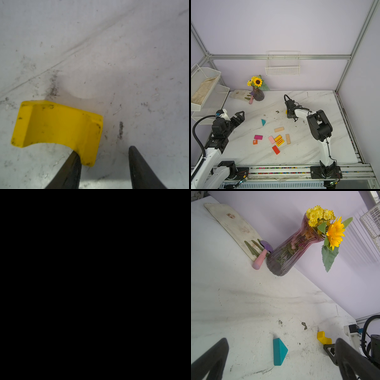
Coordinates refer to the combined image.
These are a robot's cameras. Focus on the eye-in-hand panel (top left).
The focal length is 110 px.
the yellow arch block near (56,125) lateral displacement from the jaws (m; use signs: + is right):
-0.036
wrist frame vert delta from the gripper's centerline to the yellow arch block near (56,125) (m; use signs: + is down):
-0.028
